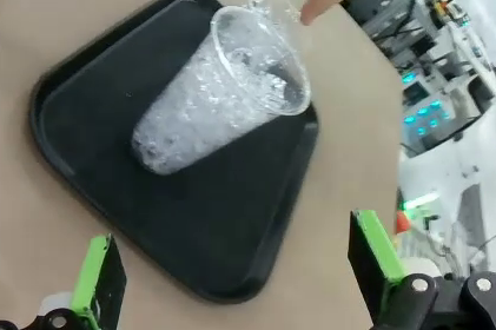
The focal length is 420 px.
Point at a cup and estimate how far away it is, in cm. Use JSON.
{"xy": [212, 90], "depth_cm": 27.9}
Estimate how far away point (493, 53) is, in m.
2.169
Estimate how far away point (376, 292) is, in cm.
11.1
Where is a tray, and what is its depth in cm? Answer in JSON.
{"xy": [210, 222], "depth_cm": 38.3}
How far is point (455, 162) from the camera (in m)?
0.799
